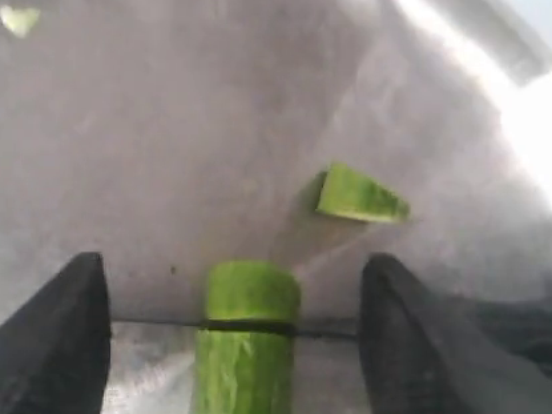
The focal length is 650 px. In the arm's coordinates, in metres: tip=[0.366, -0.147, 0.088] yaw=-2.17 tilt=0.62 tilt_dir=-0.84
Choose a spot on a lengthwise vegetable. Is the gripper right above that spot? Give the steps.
Lengthwise vegetable: pixel (244, 382)
Going straight down, the gripper lands at: (192, 295)
Error right in the image: about 0.010 m
Error up in the image: about -0.020 m
Image right, in the arm's axes = (cos(yaw), sin(yaw)) = (cos(-2.17), sin(-2.17)) = (-0.564, -0.826)
Image up, in the arm's axes = (-sin(yaw), cos(yaw)) = (0.826, -0.564)
Move = error right * image right + error up * image up = 0.010 * (-0.564, -0.826) + (-0.020) * (0.826, -0.564) = (-0.022, 0.003) m
Goal = tip + move = (0.366, -0.147) + (-0.022, 0.003) = (0.344, -0.144) m
Length of the move = sqrt((-0.022)^2 + 0.003^2) = 0.022 m
Lined up (within 0.02 m)? 0.022 >= 0.02, so no
